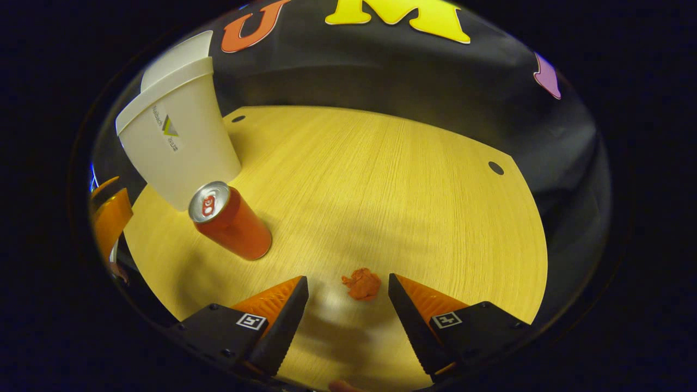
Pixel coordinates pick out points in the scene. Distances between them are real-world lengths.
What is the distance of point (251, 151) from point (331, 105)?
30.2 centimetres

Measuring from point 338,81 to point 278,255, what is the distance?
0.499 meters

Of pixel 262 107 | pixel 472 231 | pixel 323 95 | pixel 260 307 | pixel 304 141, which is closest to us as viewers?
pixel 260 307

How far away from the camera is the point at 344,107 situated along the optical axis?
47.2 cm

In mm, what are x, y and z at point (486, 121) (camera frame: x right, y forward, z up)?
(396, 337, 263)

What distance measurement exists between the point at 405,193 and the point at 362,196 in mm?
73

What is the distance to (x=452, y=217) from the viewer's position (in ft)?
0.807

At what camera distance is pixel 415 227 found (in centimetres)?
23.5

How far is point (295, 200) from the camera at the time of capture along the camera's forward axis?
25.7 cm

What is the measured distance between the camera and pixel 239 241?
144mm

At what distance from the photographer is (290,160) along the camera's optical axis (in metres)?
0.313

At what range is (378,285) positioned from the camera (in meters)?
0.177

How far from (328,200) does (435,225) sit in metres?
0.169

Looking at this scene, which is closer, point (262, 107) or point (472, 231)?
point (472, 231)

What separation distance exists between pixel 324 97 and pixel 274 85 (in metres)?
0.183

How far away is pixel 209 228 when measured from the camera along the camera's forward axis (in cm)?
11.1

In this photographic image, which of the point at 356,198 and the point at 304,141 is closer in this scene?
the point at 356,198

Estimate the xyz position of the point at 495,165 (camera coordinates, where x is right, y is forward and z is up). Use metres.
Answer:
(0.405, 0.352, 0.112)

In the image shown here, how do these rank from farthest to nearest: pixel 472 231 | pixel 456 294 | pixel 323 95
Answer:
pixel 323 95
pixel 472 231
pixel 456 294

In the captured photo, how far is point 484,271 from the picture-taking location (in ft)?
0.600

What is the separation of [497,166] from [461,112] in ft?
0.654

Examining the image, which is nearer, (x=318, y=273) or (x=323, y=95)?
(x=318, y=273)

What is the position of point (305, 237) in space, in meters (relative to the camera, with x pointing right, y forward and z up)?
(-0.058, 0.220, -0.054)
